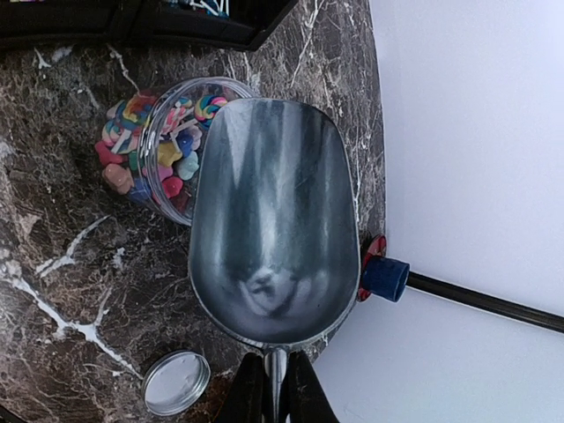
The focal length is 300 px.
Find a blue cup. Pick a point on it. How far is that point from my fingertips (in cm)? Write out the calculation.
Where the fingertips would meet: at (274, 364), depth: about 9.4 cm
Blue cup: at (384, 275), depth: about 59.3 cm
Ahead = object depth - fingertip depth = 59.3 - 9.4 = 49.9 cm
Right of the fingertips: about 23.2 cm
Down from the fingertips: about 8.1 cm
Total distance = sqrt(ahead^2 + right^2 + down^2) = sqrt(49.9^2 + 23.2^2 + 8.1^2) = 55.6 cm
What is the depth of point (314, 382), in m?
0.074
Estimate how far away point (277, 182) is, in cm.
11.8
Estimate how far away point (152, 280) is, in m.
0.246
